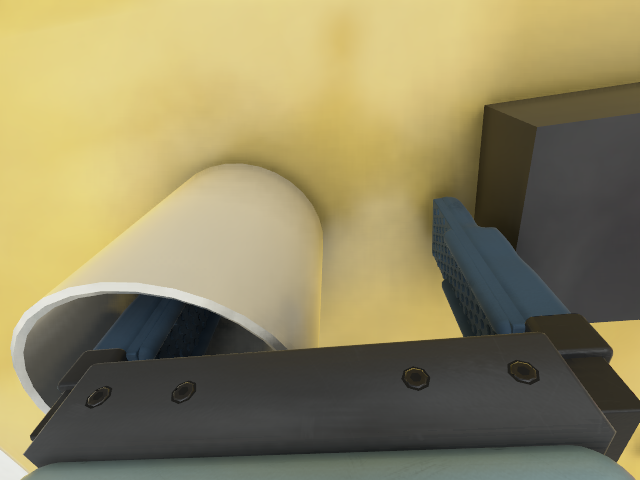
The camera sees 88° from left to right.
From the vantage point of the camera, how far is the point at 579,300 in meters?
0.12

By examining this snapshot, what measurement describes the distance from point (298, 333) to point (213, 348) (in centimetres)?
8.0

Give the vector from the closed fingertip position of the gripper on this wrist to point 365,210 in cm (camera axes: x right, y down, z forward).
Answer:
(1.8, -1.3, 0.0)

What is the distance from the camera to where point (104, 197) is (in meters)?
0.16

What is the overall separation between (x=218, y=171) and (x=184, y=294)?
77 millimetres

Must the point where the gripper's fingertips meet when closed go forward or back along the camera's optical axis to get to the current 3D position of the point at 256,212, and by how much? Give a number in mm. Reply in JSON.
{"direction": "back", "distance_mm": 45}

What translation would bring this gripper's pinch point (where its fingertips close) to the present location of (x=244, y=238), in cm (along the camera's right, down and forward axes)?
(-2.5, 0.0, -6.0)

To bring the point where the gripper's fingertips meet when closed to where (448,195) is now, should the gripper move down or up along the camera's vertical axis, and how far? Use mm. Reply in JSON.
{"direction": "up", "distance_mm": 19}

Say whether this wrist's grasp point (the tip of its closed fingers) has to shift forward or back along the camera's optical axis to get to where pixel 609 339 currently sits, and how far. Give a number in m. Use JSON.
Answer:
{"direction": "forward", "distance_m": 0.033}

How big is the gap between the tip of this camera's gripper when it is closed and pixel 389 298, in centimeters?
5.5

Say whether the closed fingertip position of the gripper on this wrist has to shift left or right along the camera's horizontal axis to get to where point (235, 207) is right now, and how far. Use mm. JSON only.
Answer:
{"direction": "left", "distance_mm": 31}

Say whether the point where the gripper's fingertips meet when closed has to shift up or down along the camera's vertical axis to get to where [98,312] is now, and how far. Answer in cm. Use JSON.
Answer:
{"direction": "down", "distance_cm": 2.5}

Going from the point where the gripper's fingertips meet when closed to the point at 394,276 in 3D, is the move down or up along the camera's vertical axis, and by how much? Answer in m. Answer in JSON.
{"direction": "down", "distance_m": 0.020}

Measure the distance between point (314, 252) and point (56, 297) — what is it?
78 mm

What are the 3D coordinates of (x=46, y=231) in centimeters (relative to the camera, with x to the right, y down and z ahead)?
(-14.1, -0.4, 16.9)

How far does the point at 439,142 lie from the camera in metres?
0.14

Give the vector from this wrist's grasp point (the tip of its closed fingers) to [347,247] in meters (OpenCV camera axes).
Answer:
(0.010, 0.005, 0.011)

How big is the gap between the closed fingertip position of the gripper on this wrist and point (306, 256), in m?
0.04

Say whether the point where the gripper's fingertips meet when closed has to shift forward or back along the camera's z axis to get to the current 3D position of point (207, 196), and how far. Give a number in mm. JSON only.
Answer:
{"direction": "back", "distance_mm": 43}

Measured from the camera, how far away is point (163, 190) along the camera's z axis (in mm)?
154
